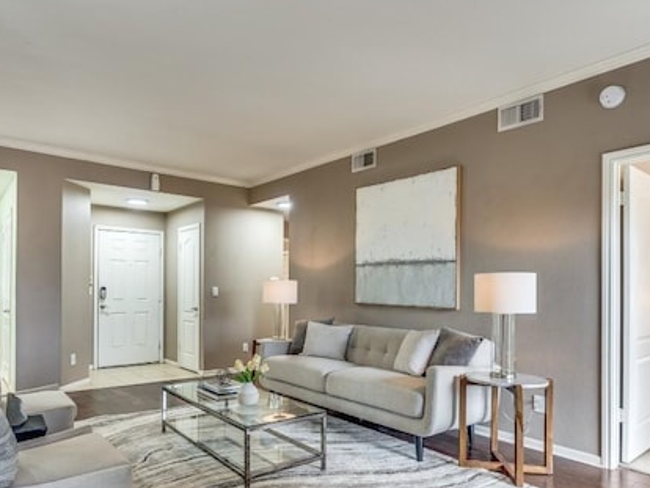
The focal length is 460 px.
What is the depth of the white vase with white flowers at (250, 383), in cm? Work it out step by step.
Edges: (253, 354), (253, 406)
True size ≈ 35.8 cm
Size in the image = 406 - 354 = 52 px
Depth = focal length * true size / size in the image = 460 * 35.8 / 52 = 316.7 cm
